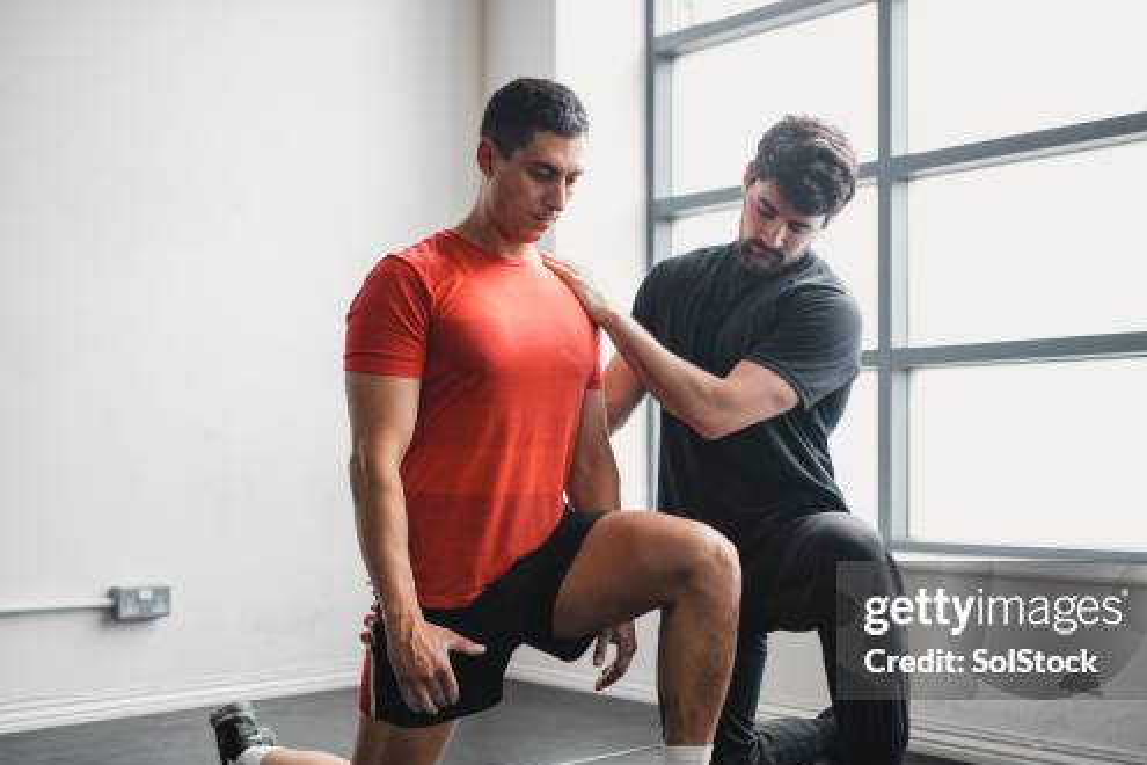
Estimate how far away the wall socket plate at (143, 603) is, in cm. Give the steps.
Endpoints: (108, 605), (172, 603)
Actual size: about 17.4 cm
Size in the image = sqrt((172 - 108)^2 + (605 - 603)^2) = 64 px
Focal length: about 1310 px
Depth = focal length * actual size / size in the image = 1310 * 17.4 / 64 = 356.2 cm
